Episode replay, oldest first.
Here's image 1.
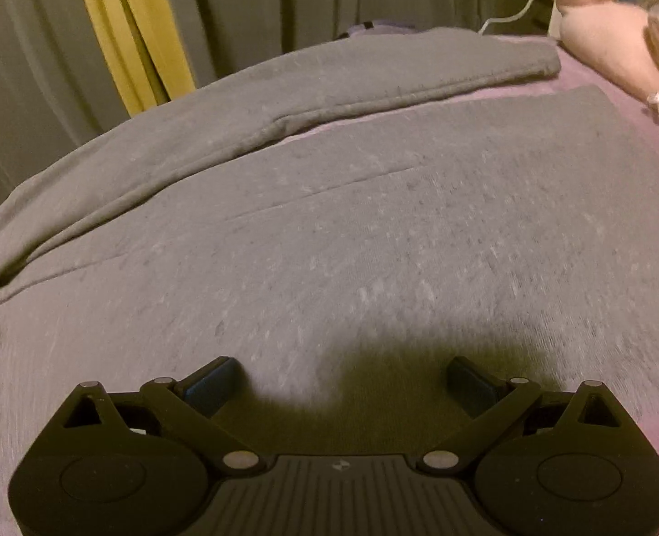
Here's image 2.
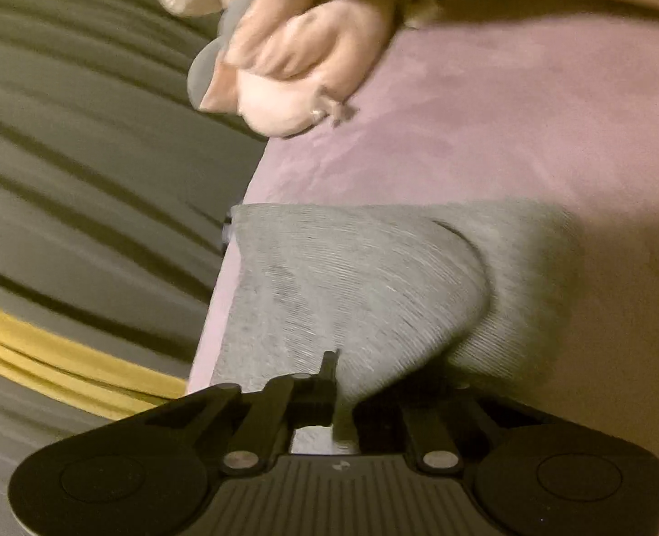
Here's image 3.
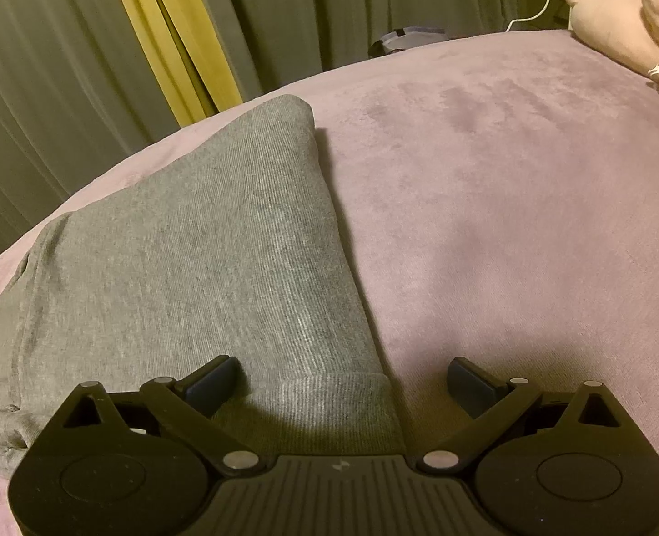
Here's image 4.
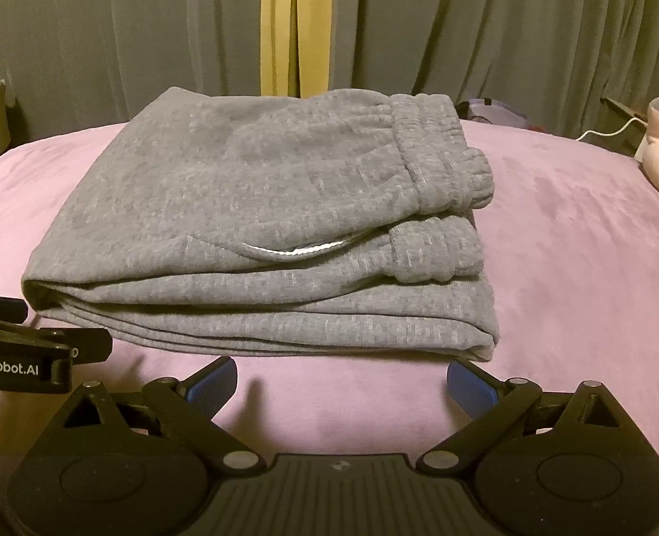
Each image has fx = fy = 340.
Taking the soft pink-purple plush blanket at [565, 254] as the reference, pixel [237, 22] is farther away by 56 cm.
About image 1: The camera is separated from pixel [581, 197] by 15 cm.
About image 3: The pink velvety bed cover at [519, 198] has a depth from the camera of 17 cm.
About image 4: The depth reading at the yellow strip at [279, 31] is 79 cm.
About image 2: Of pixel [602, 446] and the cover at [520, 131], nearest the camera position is pixel [602, 446].
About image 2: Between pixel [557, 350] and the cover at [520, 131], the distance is 11 cm.
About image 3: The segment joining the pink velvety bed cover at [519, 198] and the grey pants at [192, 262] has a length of 19 cm.
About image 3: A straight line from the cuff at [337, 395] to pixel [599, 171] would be 22 cm long.
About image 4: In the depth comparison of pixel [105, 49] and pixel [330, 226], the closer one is pixel [330, 226].
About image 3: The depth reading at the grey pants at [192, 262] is 18 cm.
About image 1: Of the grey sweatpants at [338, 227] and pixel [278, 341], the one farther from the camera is the grey sweatpants at [338, 227].
